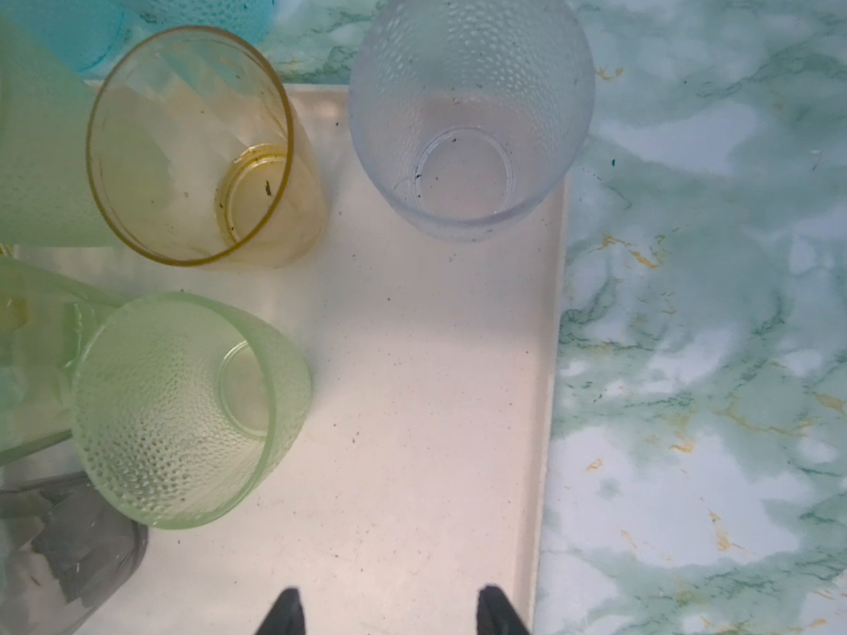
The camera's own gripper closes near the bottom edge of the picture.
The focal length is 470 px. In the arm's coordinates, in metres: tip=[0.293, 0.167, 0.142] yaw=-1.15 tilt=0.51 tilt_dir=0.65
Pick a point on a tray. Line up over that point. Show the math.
Tray: at (395, 513)
Going straight down, the gripper lands at: (415, 468)
Error right in the image ≈ -0.009 m
Error up in the image ≈ -0.021 m
Image right, in the arm's axes = (cos(yaw), sin(yaw)) = (cos(-1.15), sin(-1.15)) = (0.408, -0.913)
Image up, in the arm's axes = (-sin(yaw), cos(yaw)) = (0.913, 0.408)
Move = error right × image right + error up × image up = -0.009 × (0.408, -0.913) + (-0.021) × (0.913, 0.408) = (-0.023, 0.000) m
Goal = tip + move = (0.293, 0.167) + (-0.023, 0.000) = (0.270, 0.167) m
Length of the move = √((-0.023)² + 0.000²) = 0.023 m
Already lined up (within 0.02 m)? 0.023 ≥ 0.02, so no
